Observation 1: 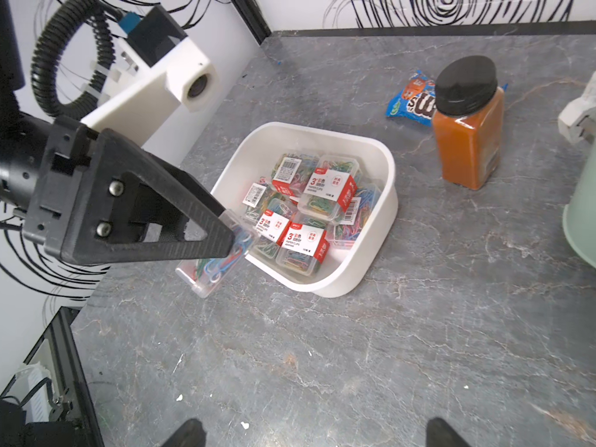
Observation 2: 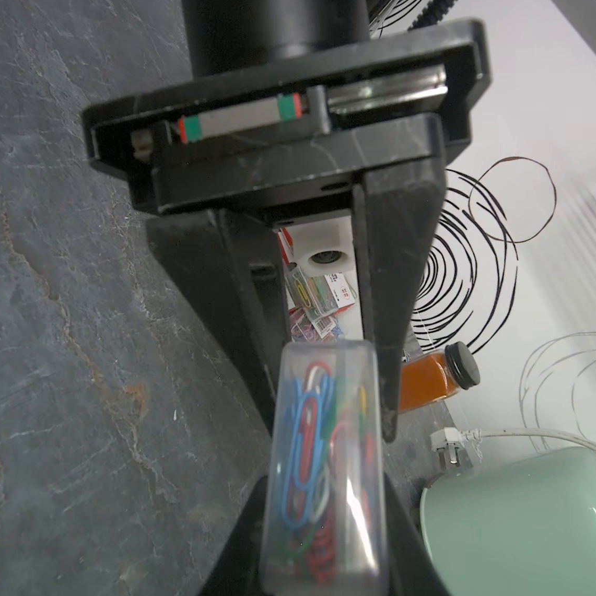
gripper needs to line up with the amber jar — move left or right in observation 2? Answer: right
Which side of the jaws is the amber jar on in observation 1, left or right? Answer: right
